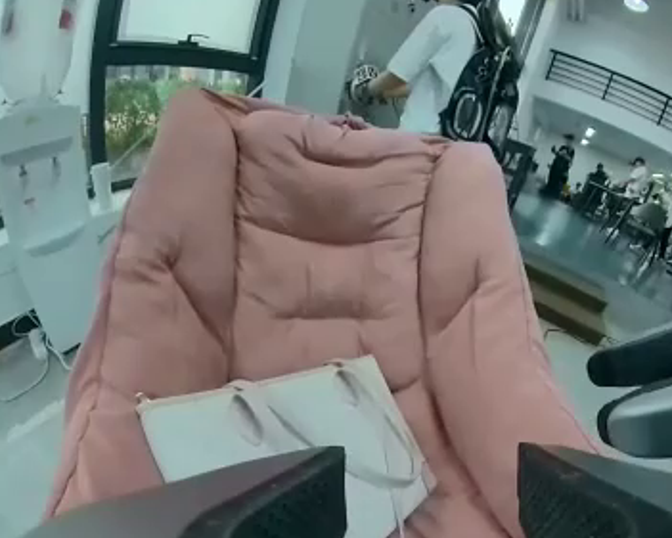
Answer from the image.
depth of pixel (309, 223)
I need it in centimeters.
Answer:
54.1cm
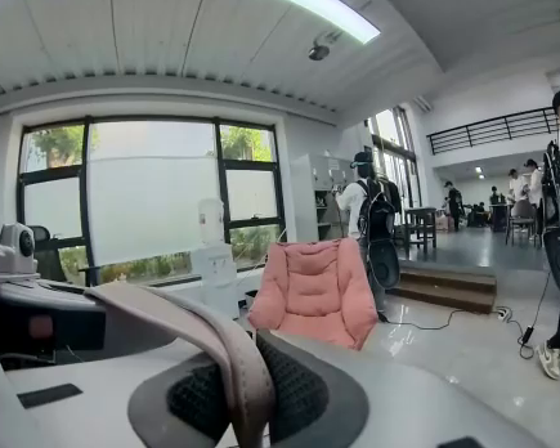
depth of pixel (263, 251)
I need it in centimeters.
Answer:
299.8cm
